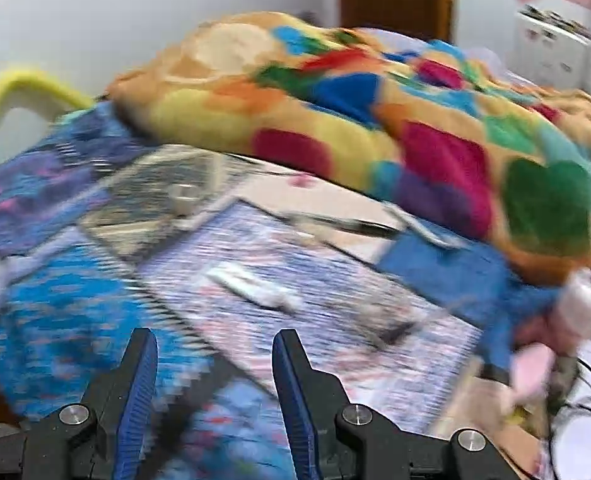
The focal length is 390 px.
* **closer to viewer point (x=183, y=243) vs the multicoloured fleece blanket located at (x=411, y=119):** point (x=183, y=243)
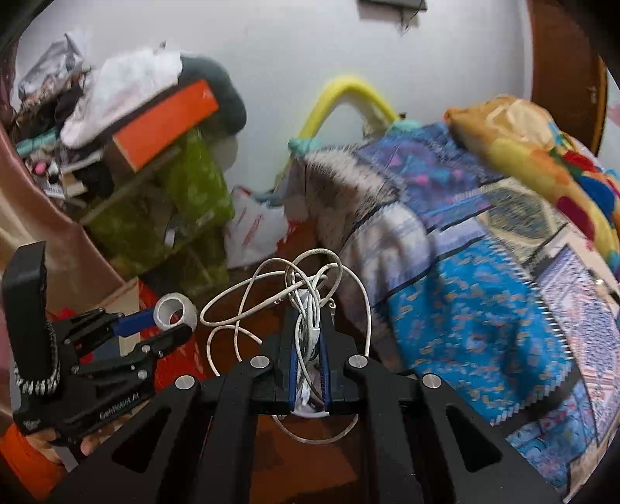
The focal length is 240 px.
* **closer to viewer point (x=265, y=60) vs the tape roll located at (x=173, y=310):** tape roll located at (x=173, y=310)
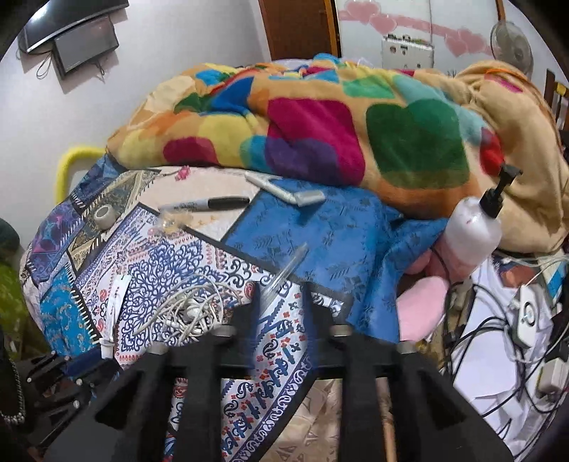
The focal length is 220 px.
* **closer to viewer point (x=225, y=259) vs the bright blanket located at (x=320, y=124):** point (x=225, y=259)
